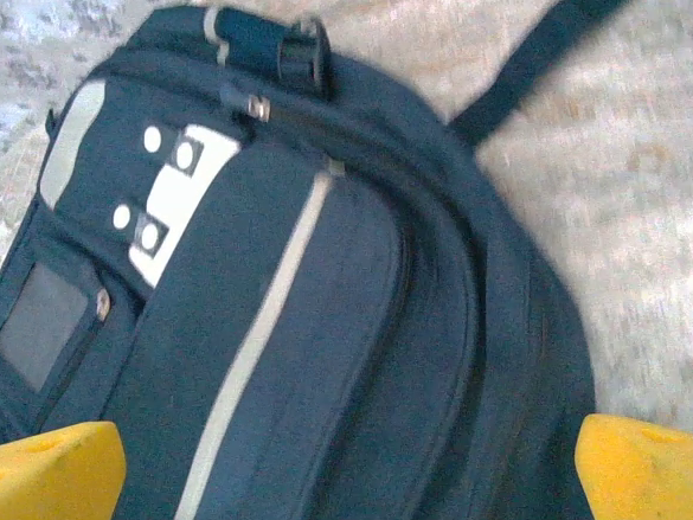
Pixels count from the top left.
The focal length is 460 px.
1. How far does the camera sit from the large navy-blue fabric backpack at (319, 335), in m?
roughly 0.198 metres
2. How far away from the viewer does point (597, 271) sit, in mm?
roughly 211 millimetres
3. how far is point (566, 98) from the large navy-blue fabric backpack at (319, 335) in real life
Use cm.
roughly 16.6 centimetres
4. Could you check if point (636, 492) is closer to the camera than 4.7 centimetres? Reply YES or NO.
NO
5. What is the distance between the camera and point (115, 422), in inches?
roughly 10.9 inches
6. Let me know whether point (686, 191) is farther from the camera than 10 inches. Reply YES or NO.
NO
